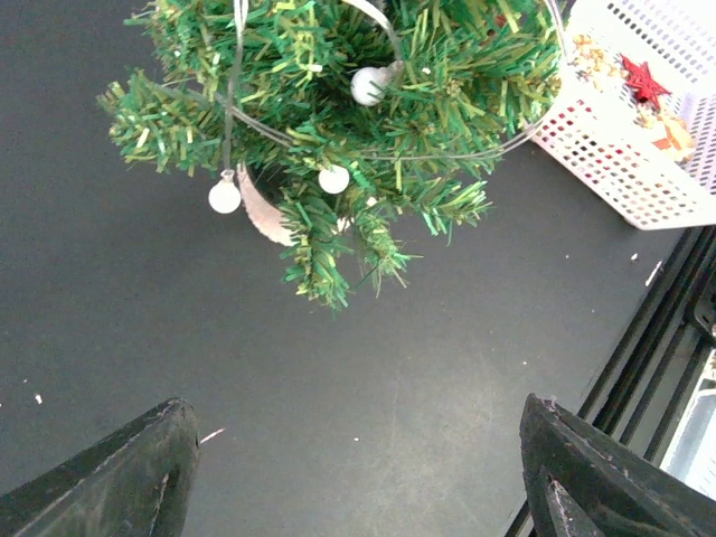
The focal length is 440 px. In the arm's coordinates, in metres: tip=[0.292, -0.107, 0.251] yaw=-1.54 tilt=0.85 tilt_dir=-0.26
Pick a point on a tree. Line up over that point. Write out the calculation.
Tree: pixel (404, 150)
Going straight down, the gripper lands at: (258, 431)
Offset right in the picture ≈ 0.033 m
Offset up in the picture ≈ 0.112 m
Picture right, in the arm's axes = (cos(yaw), sin(yaw)) = (cos(-1.54), sin(-1.54)) = (0.031, -1.000)
Picture up, in the arm's axes = (-sin(yaw), cos(yaw)) = (1.000, 0.031)
Move = offset right × picture right + offset up × picture up = 0.033 × (0.031, -1.000) + 0.112 × (1.000, 0.031) = (0.113, -0.030) m
New position = tip + move = (0.292, -0.107) + (0.113, -0.030) = (0.405, -0.137) m
Distance to move = √(0.113² + (-0.030)²) = 0.117 m
Lined up before the move (within 0.02 m)? 0.117 ≥ 0.02, so no
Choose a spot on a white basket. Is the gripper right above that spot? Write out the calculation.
White basket: pixel (590, 133)
Going straight down, the gripper lands at: (258, 431)
Offset right in the picture ≈ 0.280 m
Offset up in the picture ≈ 0.271 m
Picture right, in the arm's axes = (cos(yaw), sin(yaw)) = (cos(-1.54), sin(-1.54)) = (0.031, -1.000)
Picture up, in the arm's axes = (-sin(yaw), cos(yaw)) = (1.000, 0.031)
Move = offset right × picture right + offset up × picture up = 0.280 × (0.031, -1.000) + 0.271 × (1.000, 0.031) = (0.280, -0.272) m
New position = tip + move = (0.292, -0.107) + (0.280, -0.272) = (0.572, -0.379) m
Distance to move = √(0.280² + (-0.272)²) = 0.390 m
Lined up (within 0.02 m)? 0.390 ≥ 0.02, so no
